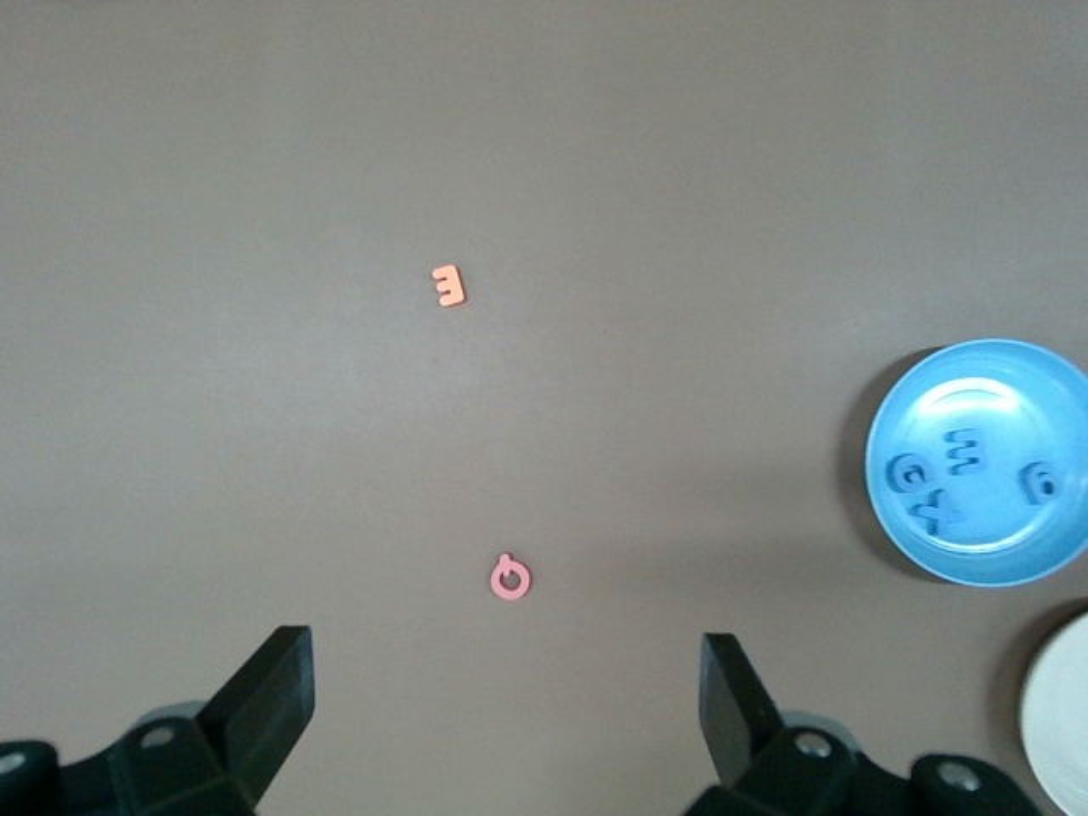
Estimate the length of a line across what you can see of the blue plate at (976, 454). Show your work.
Actual size ≈ 20.9 cm
Endpoints: (976, 340), (976, 585)
Size in the image = 585 − 340 = 245 px
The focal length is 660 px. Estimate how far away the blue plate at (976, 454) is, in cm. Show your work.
Distance from the camera = focal length × actual size ÷ size in the image = 660 × 20.9 ÷ 245 = 56.3 cm
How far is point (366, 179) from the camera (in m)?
0.584
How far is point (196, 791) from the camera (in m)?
0.090
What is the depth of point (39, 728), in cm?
62.0
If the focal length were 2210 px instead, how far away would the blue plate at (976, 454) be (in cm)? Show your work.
Distance from the camera = focal length × actual size ÷ size in the image = 2210 × 20.9 ÷ 245 = 188.5 cm
